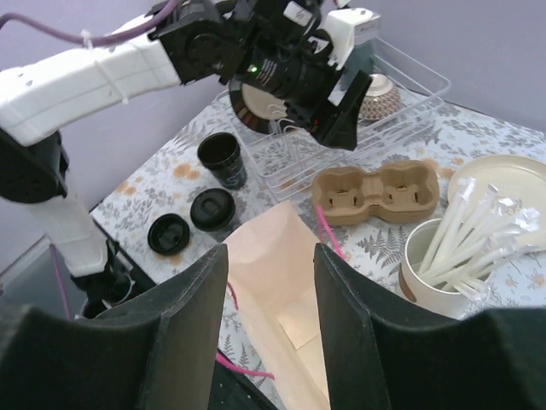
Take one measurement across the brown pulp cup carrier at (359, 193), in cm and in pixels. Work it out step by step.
Physical span ≈ 21.2 cm
Endpoints: (312, 195), (438, 190)
Apparent span = √((438 − 312)² + (195 − 190)²) = 126 px
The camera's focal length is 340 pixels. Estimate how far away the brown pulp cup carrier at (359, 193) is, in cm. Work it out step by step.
Distance = focal length × physical span ÷ apparent span = 340 × 21.2 ÷ 126 = 57.2 cm
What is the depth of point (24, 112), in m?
0.325
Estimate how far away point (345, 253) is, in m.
0.616
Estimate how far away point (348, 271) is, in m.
0.108
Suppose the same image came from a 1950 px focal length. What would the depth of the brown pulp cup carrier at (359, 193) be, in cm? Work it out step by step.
Distance = focal length × physical span ÷ apparent span = 1950 × 21.2 ÷ 126 = 328.1 cm
